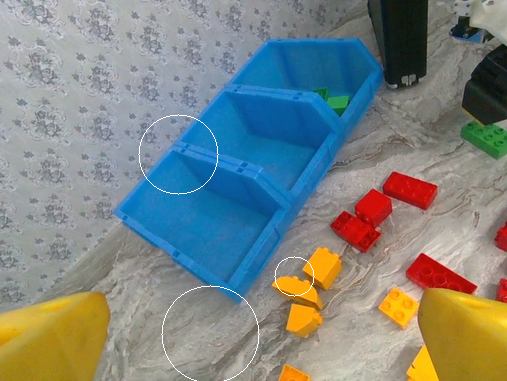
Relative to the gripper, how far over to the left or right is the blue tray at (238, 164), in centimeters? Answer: 3.2 centimeters left
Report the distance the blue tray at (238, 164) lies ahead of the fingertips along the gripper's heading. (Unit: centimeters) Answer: 35.0 centimeters
